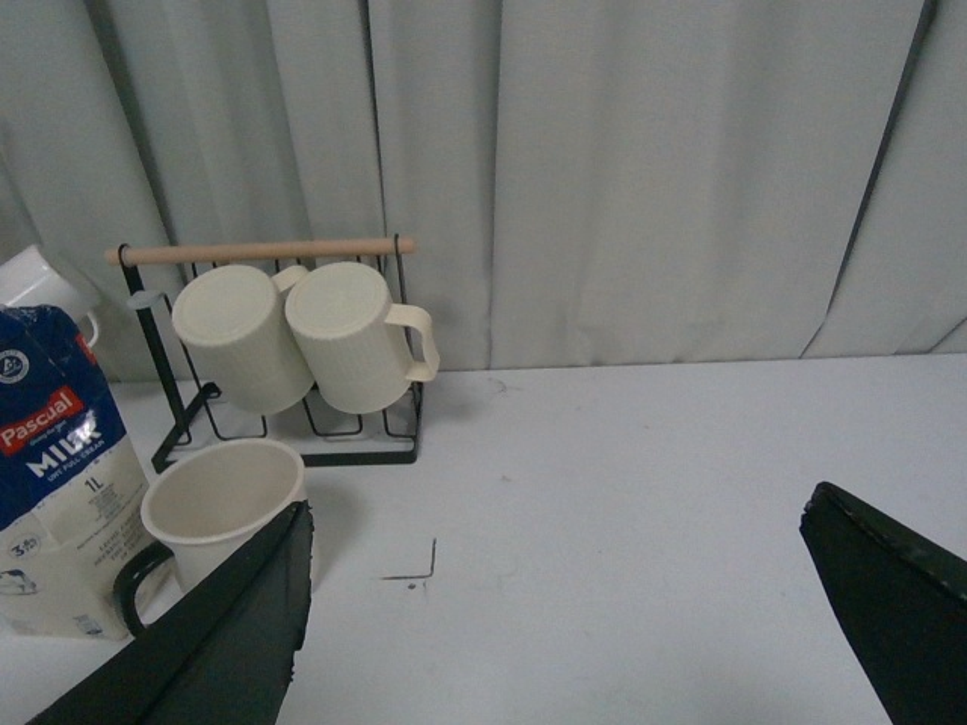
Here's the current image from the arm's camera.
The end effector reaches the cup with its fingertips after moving 7.5 in left, 8.5 in down and 9.1 in forward.
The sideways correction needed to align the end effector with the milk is 9.2 in left.
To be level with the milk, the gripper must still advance 6.6 in.
